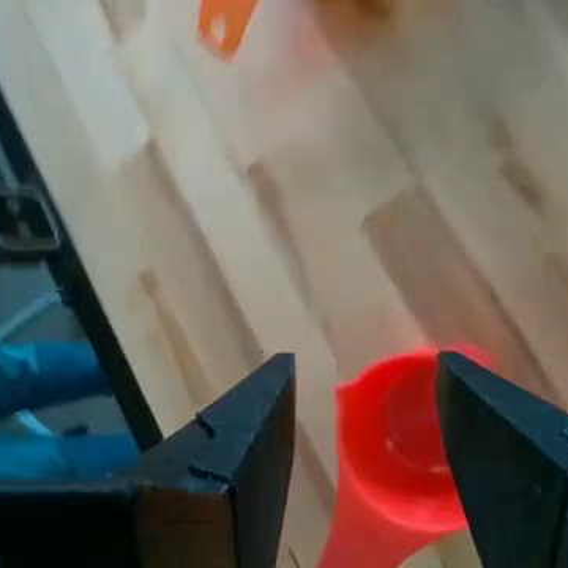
Prompt: With col = int(2 * x / width), which index would the red cup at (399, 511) get, column 0 or column 1?
Response: Column 1

Prompt: If the camera panned left, would the red cup's distance from the centre of the view grow?
Response: Yes

